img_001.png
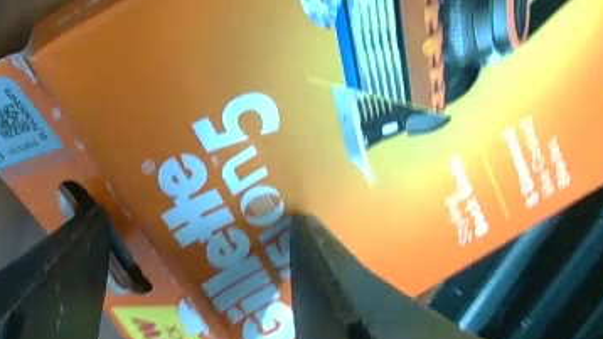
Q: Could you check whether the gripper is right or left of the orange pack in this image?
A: left
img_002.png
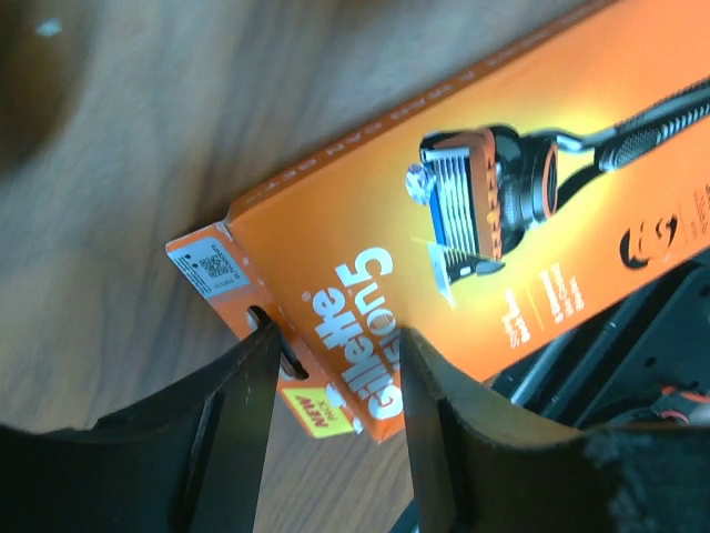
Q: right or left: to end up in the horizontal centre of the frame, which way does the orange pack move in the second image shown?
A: left
